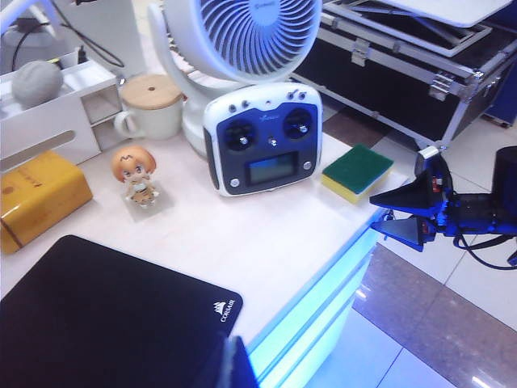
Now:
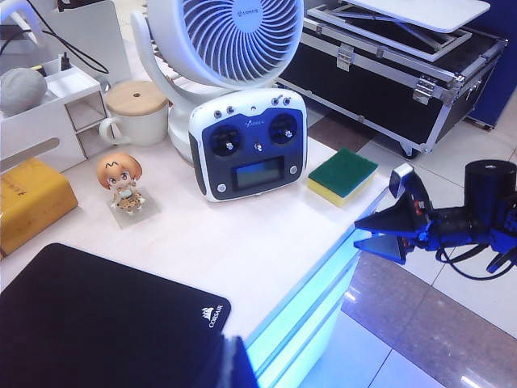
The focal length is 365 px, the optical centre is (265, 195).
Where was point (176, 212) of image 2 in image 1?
[189, 206]
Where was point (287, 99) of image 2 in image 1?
[303, 94]
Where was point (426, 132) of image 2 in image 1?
[442, 128]
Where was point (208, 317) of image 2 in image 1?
[219, 311]
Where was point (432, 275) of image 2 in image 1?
[445, 274]
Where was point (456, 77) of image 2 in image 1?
[474, 73]
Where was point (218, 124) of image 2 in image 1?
[232, 119]
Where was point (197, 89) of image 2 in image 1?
[212, 83]
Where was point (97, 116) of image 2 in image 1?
[112, 110]
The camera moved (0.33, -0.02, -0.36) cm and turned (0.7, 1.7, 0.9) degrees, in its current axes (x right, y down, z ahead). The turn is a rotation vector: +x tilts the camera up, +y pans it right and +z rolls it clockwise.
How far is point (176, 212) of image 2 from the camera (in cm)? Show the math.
In image 1: (189, 206)
Lens distortion: small
With the camera's turn undone = (189, 206) rotated by (-0.7, -1.7, -0.9) degrees = (178, 212)
Shift in x = 178 - 176 = 2 px, too small to triangulate
Estimated depth ≈ 56.0 cm
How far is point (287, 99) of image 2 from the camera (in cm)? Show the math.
In image 1: (303, 94)
Lens distortion: small
With the camera's turn undone = (303, 94) rotated by (-0.7, -1.7, -0.9) degrees = (290, 99)
Shift in x = 290 - 287 = 3 px, too small to triangulate
Estimated depth ≈ 51.5 cm
